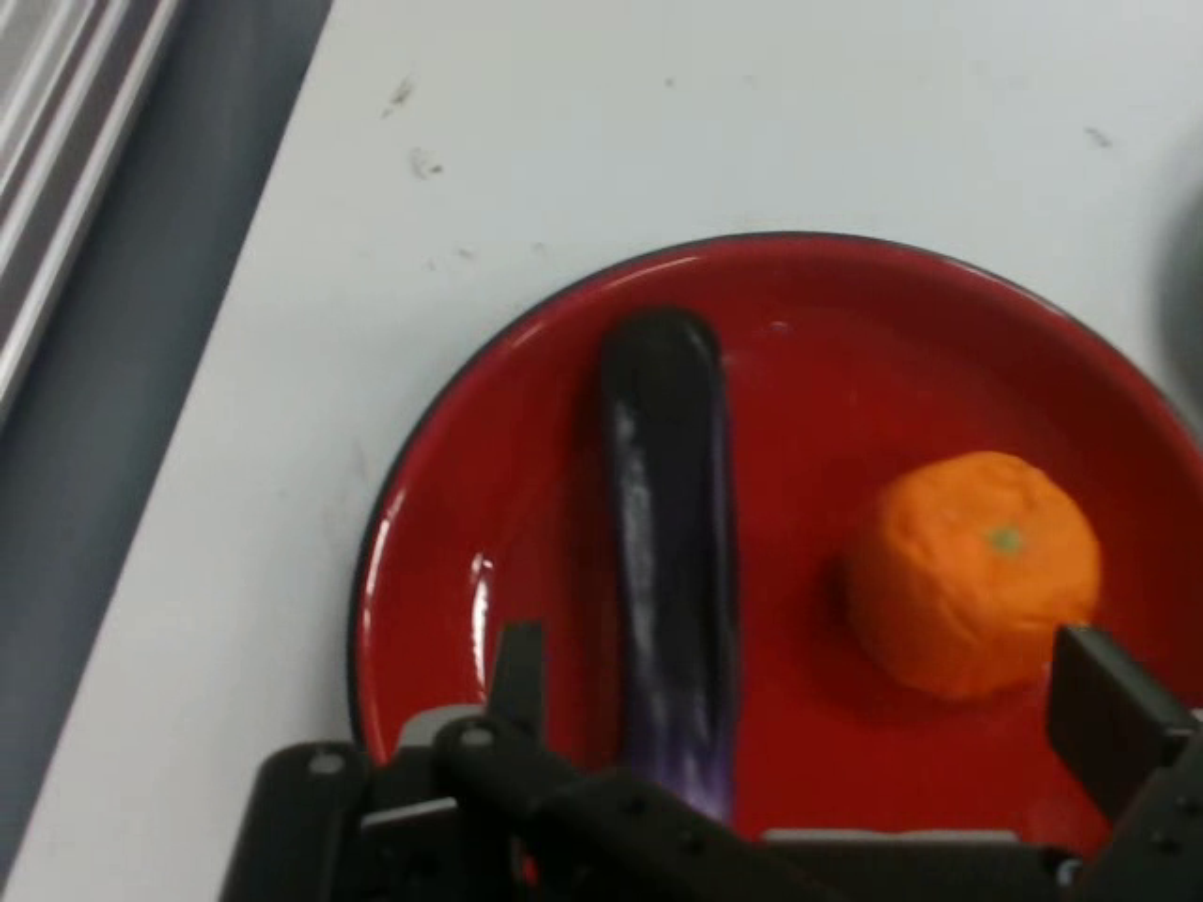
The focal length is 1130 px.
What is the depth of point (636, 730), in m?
0.295
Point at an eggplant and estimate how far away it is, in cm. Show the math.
Location: (662, 361)
Edge pixels: (619, 568), (735, 562)
Apparent span = sqrt((735 - 619)^2 + (568 - 562)^2) = 116 px
True span: about 3.2 cm
Depth = focal length * true span / apparent span = 1130 * 3.2 / 116 = 31.2 cm
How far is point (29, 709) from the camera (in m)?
0.374
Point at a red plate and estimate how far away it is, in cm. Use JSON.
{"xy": [878, 357], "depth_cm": 35.7}
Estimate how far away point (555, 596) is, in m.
0.338
